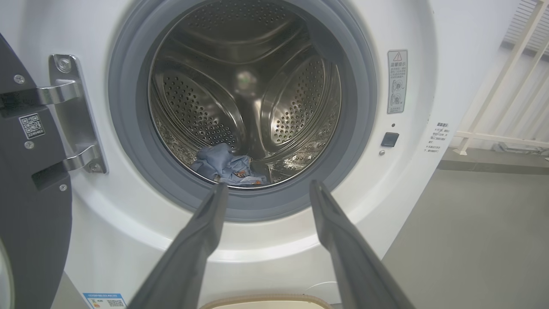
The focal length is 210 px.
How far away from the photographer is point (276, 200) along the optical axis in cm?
34.5

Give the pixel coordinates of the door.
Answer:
[30, 193]

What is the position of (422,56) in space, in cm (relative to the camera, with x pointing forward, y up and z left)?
(22.8, 12.0, -16.7)

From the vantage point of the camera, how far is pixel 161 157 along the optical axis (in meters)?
0.313

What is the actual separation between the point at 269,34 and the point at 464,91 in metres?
0.435

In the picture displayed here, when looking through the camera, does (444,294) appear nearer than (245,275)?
No

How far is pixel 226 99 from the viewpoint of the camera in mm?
610

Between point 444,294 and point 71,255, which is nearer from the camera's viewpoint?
point 71,255

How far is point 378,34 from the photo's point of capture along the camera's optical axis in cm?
21.6

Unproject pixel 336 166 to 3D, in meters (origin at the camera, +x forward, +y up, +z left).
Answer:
(0.307, -0.004, -0.091)

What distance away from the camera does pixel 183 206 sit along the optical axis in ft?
1.036

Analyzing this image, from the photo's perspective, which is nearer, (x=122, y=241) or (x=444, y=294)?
(x=122, y=241)

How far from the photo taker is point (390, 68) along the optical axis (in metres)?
0.234

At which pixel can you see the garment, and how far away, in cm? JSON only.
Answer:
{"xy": [225, 165], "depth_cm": 44.4}

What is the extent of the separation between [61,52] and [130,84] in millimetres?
63

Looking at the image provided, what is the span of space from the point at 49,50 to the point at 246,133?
0.501 m

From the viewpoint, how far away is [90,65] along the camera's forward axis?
0.206 m

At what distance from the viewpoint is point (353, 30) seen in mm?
214

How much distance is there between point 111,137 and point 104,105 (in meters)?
0.039
